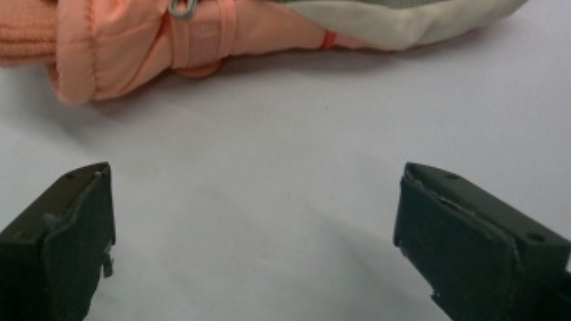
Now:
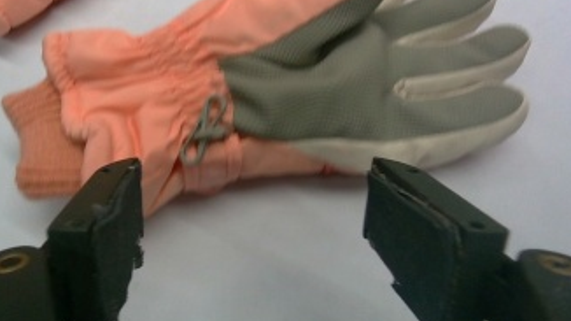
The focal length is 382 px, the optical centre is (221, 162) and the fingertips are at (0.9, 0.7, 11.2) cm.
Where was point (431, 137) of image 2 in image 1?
[439, 3]
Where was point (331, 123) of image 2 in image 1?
out of view
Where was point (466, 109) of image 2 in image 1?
out of view
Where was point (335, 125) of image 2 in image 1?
out of view
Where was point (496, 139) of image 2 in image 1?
[507, 4]
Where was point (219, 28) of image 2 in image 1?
out of view
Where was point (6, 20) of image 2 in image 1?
out of view
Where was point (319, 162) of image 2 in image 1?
[321, 29]
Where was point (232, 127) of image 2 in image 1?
out of view
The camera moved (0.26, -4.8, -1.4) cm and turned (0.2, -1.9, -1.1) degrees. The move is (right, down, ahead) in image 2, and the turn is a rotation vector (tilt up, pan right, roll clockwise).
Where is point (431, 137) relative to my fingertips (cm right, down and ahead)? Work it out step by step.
In image 1: (439, 3)
Lens distortion: small
Without the rotation = (439, 3) rotated by (-0.2, 1.9, 1.1) degrees = (459, 6)
Parallax in y = 6 − 137 = -131 px
Pixels from centre = 6 − 162 = -156 px
Depth = (focal length × move down − pixels from centre × move ahead) ÷ parallax = (382 × (-4.8) − (-156) × (-1.4)) ÷ (-131) = (-1833.6 − 218.4) ÷ (-131) = -2052 ÷ (-131) = 15.7 cm
Right of the camera = (x − centre x) × depth ÷ focal length = (431 − 221) × 15.7 ÷ 382 = 8.6 cm
Down from the camera = (y − centre y) × depth ÷ focal length = (137 − 162) × 15.7 ÷ 382 = -1.0 cm
From the fingertips = (right, down, depth) − fingertips = (8.6, -1.0, 15.7) − (0.9, 0.7, 11.2) = (7.7, -1.7, 4.5) cm
Would the fingertips close on that exact spot? no
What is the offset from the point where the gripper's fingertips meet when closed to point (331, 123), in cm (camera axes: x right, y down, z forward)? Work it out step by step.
In image 1: out of view, so can't triangulate
Depth ≈ 14.5 cm
Right of the camera = (x − centre x) × depth ÷ focal length = (331 − 221) × 14.5 ÷ 382 = 4.2 cm
Down from the camera = (y − centre y) × depth ÷ focal length = (123 − 162) × 14.5 ÷ 382 = -1.5 cm
From the fingertips = (right, down, depth) − fingertips = (4.2, -1.5, 14.5) − (0.9, 0.7, 11.2) = (3.3, -2.2, 3.3) cm
Would the fingertips close on that exact spot? no
